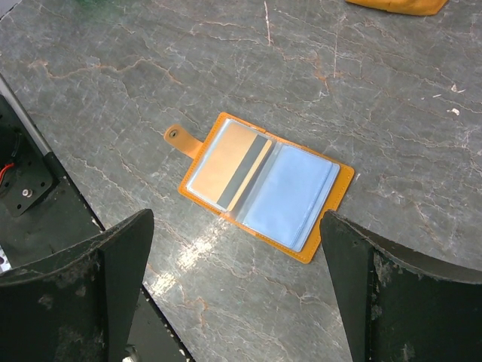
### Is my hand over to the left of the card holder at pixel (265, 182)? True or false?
True

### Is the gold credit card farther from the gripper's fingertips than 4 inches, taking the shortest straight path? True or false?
True

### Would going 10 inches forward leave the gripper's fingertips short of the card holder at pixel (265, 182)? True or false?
False

